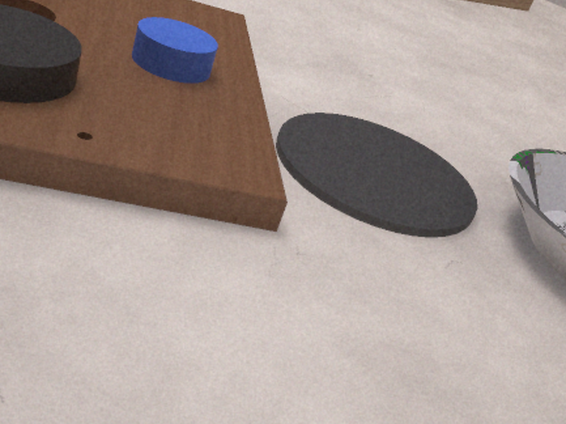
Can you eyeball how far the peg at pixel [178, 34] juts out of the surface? 1.4 cm
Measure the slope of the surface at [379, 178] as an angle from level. 0°
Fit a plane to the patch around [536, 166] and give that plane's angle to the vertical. 42°
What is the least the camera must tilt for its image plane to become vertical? 30°
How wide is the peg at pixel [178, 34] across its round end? 3.4 cm
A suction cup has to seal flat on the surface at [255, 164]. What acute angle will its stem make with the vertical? 0°
